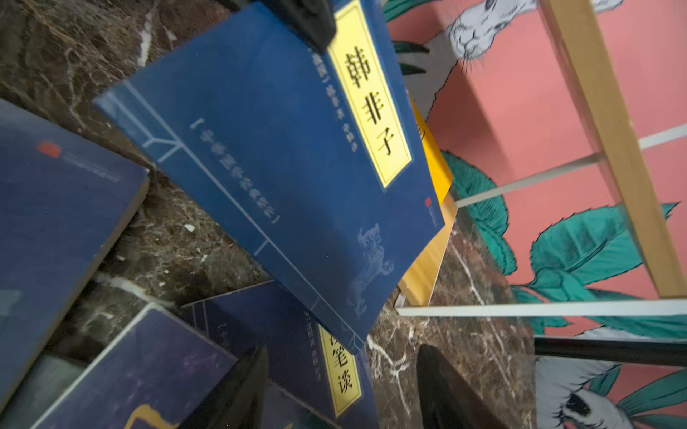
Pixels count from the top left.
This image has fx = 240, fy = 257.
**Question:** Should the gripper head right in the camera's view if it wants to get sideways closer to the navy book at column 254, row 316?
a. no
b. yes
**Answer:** a

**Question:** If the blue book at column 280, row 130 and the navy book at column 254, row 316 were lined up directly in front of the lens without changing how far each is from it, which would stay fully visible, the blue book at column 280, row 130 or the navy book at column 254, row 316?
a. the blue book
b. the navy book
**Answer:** a

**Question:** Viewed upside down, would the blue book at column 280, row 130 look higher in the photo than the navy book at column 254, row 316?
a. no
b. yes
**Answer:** a

